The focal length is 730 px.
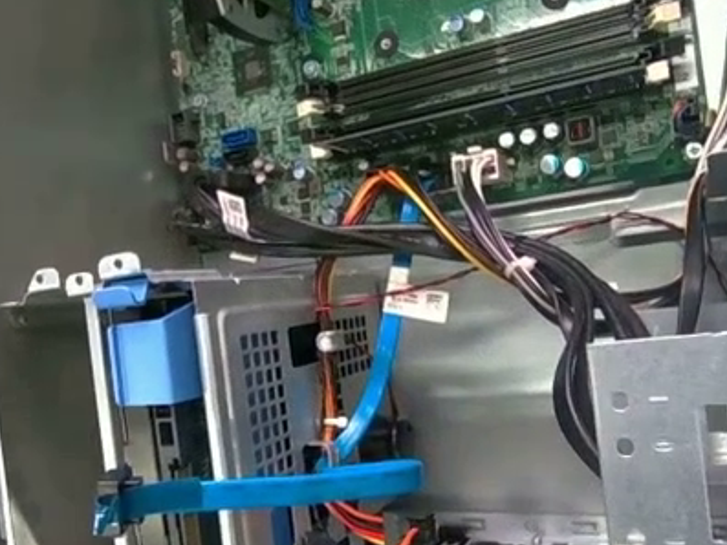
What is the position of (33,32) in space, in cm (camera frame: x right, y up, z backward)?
(-13.2, 9.7, -28.8)

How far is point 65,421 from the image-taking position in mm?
281

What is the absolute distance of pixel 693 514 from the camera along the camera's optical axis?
0.15 meters

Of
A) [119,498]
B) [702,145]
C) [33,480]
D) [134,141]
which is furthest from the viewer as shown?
[134,141]

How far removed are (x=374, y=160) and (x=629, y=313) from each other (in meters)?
0.14

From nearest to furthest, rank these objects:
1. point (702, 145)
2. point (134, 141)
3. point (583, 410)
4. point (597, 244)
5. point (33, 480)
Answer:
point (583, 410) → point (33, 480) → point (702, 145) → point (597, 244) → point (134, 141)

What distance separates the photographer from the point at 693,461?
15.4 cm

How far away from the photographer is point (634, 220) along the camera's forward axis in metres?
0.30

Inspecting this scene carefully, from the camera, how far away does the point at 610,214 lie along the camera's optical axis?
1.000 feet

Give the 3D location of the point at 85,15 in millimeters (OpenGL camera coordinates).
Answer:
(-125, 116, -325)

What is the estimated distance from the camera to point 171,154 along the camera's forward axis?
0.37 meters

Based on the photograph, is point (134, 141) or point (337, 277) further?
point (134, 141)

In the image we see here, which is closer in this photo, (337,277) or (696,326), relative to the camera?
(696,326)

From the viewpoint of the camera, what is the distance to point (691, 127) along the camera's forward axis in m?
0.28

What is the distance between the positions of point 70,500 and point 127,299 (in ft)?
0.36

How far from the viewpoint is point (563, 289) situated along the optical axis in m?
0.25

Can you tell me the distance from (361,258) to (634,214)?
116 mm

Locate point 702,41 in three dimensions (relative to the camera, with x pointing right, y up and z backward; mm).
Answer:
(130, 89, -291)

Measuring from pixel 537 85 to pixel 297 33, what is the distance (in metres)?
0.12

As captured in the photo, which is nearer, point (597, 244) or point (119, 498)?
point (119, 498)

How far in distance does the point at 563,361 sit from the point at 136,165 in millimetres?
224

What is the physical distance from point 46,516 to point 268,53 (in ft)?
0.78

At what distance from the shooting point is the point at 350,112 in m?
0.34
